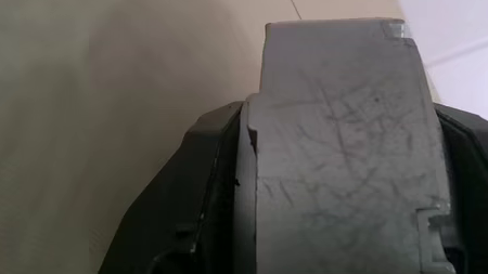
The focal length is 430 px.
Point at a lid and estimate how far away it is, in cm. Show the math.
Location: (341, 179)
Edges: (256, 181), (447, 172)
Apparent size = sqrt((447 - 256)^2 + (181 - 172)^2) = 191 px
Real size: about 3.0 cm
Depth = focal length * real size / apparent size = 430 * 3.0 / 191 = 6.8 cm
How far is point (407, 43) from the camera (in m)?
0.084
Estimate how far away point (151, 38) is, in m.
0.130
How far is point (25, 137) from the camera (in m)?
0.086
